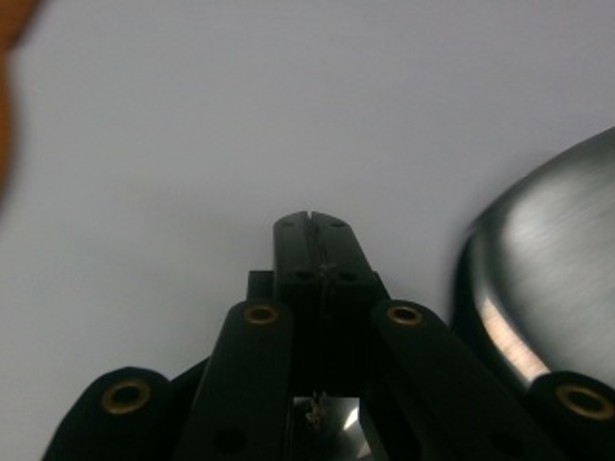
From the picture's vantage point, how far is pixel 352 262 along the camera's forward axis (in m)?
0.088

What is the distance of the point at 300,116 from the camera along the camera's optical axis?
0.609 feet

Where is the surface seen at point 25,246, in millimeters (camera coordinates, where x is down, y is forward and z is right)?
(6, 139, -100)

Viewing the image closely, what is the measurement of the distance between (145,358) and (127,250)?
0.039 m

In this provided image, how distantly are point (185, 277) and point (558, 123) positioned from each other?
0.581 feet

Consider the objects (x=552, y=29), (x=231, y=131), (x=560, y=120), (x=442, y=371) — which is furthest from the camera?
(x=552, y=29)

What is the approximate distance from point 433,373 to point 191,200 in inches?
4.64

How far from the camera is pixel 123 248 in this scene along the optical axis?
0.468ft

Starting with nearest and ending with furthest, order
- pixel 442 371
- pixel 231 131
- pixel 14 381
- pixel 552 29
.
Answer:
pixel 442 371 → pixel 14 381 → pixel 231 131 → pixel 552 29

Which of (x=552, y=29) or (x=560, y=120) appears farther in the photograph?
(x=552, y=29)

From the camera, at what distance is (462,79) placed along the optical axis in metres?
0.209

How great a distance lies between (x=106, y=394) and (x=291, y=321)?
30 millimetres

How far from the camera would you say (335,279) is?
8.1cm

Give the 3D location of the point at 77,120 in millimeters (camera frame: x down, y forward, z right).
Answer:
(-48, 173, -100)

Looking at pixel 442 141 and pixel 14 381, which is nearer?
pixel 14 381

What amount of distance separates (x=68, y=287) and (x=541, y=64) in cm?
23.9

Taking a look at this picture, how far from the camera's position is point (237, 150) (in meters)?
0.172

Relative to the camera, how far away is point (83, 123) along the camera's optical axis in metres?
0.172

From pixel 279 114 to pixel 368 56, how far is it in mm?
62

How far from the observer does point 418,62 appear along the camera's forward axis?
214 millimetres

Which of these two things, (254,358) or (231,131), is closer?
(254,358)

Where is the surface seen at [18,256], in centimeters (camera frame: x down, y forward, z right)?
(0.9, 13.7, -10.1)

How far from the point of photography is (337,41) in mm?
218
